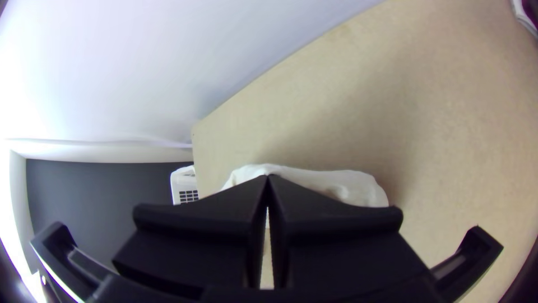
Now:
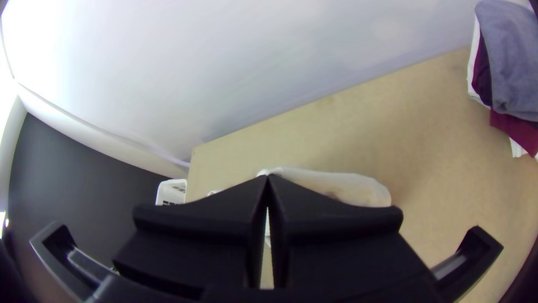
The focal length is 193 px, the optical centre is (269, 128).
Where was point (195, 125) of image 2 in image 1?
[184, 104]
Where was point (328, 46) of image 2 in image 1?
out of view
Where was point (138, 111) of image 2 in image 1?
[117, 111]
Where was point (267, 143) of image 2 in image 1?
[272, 105]
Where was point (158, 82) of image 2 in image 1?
[122, 72]
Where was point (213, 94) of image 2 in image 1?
[188, 62]
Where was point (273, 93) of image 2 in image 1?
[263, 38]
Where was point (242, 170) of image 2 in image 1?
[249, 145]
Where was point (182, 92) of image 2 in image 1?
[152, 73]
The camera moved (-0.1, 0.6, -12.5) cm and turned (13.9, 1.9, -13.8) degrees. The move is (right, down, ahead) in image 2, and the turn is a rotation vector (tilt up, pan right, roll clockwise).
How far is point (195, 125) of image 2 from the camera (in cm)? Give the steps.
Same point in image 1: (184, 104)
Lens distortion: too large to triangulate
Estimated depth: about 69.6 cm
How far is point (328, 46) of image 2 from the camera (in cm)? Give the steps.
Same point in image 1: out of view, so can't triangulate
Estimated depth: about 36.1 cm
